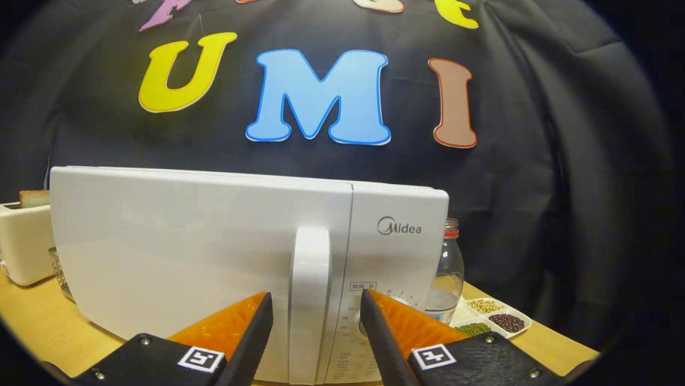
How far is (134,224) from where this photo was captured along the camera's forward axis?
0.123 meters

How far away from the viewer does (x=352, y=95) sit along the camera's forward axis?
1.686ft

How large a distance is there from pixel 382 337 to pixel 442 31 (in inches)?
33.06

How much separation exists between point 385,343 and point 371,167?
0.463 metres

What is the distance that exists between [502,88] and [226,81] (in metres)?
0.761

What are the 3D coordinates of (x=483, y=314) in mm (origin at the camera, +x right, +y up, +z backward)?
(243, -227, -309)

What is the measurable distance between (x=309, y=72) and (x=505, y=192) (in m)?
0.603

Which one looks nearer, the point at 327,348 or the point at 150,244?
the point at 150,244

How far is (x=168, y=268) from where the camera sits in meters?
0.130

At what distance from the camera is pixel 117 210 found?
12.0cm

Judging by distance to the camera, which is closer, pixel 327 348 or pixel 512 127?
pixel 327 348

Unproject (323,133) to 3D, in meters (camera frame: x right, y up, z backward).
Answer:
(-0.038, 0.146, -0.511)

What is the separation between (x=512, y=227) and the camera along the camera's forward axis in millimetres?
545

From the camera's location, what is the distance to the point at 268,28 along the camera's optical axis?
50.1 cm

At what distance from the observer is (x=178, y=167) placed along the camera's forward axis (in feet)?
1.564

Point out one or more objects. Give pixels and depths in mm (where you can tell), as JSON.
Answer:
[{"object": "clear bottle", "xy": [447, 277]}, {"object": "control panel", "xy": [386, 277], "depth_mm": 152}, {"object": "white microwave", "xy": [192, 255], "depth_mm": 131}, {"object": "cream toaster", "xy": [20, 240]}]

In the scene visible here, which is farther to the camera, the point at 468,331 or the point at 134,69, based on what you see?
the point at 134,69

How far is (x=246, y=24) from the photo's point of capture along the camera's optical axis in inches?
19.56
